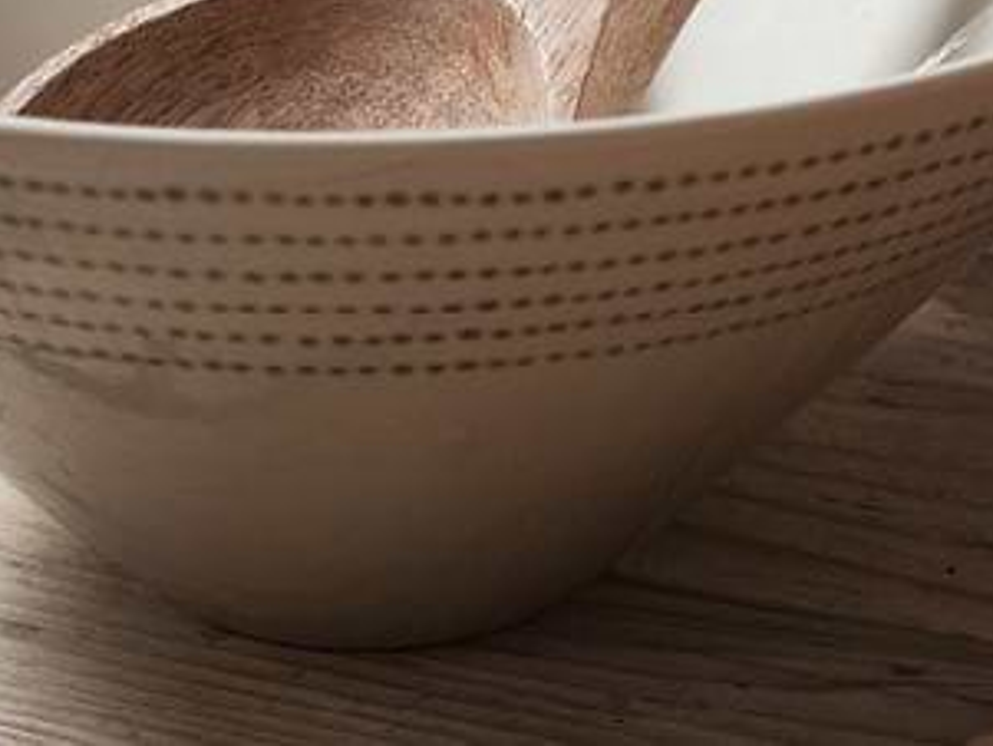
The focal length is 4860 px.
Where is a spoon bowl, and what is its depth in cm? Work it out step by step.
Position in the image: (308, 57)
Opposite edges: (11, 97), (532, 37)
Span in pixels = √((532 - 11)² + (97 - 37)²) = 524 px
Real span ≈ 7.6 cm
Distance from the camera = focal length · real span / span in pixels = 4860 · 7.6 / 524 = 70.5 cm
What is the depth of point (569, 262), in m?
0.603
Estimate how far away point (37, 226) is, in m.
0.597
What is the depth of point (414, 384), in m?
0.616
